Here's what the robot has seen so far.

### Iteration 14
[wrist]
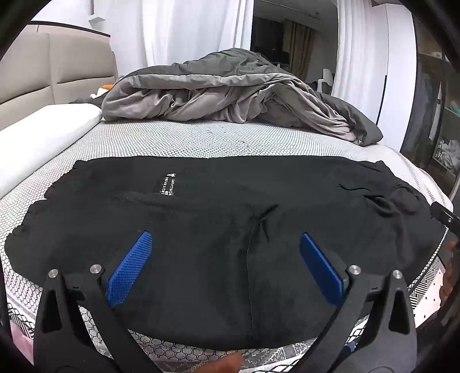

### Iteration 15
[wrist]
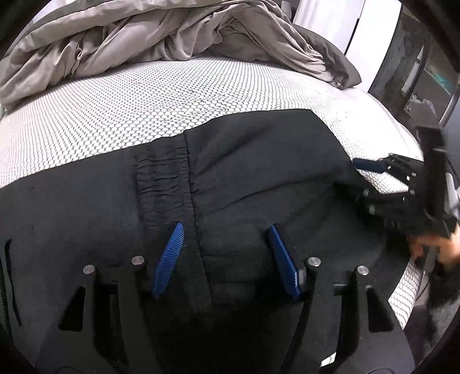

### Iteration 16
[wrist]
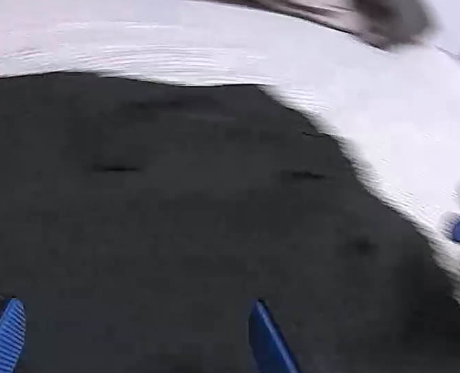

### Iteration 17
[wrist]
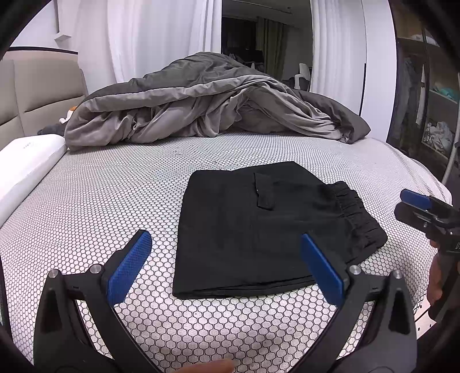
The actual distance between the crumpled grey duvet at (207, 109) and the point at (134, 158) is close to 33.6 cm.
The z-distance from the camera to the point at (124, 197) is 42.7 cm.
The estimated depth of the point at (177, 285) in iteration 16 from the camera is 23.9 cm.
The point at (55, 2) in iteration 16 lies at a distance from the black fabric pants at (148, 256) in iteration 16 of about 46.0 cm.
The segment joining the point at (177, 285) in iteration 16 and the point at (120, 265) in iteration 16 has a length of 3.5 cm.
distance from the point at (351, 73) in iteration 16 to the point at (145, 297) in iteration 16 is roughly 61.2 cm
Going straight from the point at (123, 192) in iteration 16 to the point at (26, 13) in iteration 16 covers 36.2 cm.
